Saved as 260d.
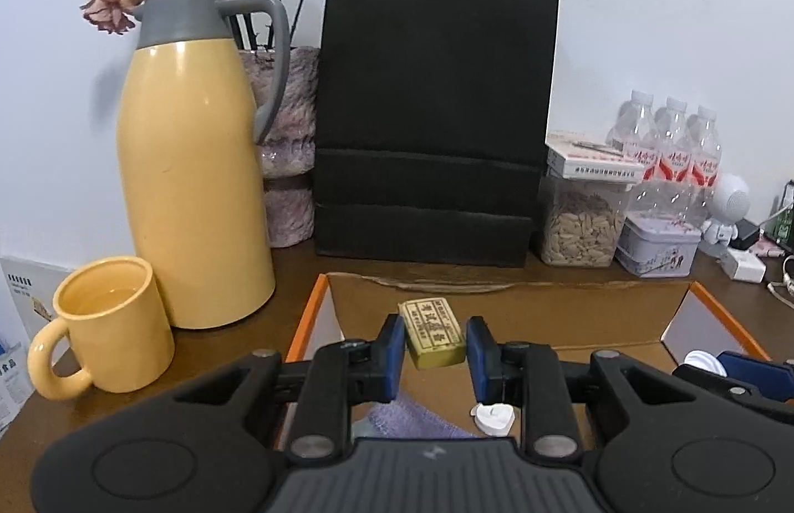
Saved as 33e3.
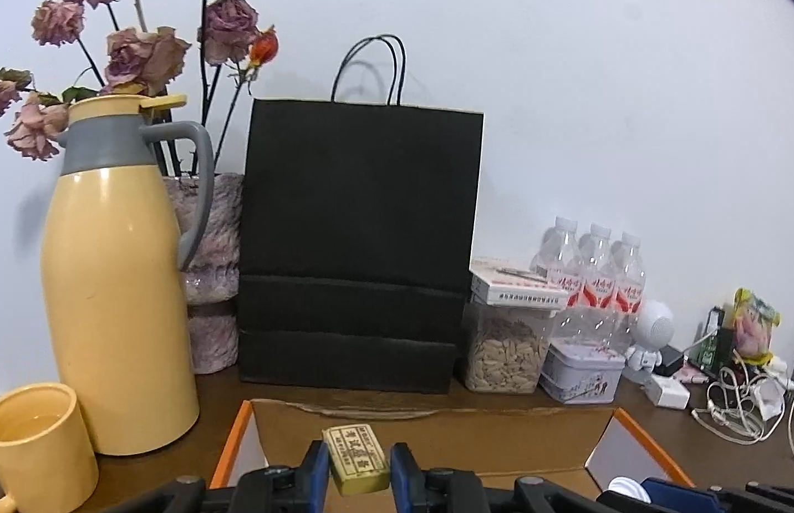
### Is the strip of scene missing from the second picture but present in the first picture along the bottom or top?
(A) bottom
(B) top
(A)

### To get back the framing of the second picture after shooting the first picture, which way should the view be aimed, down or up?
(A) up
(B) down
(A)

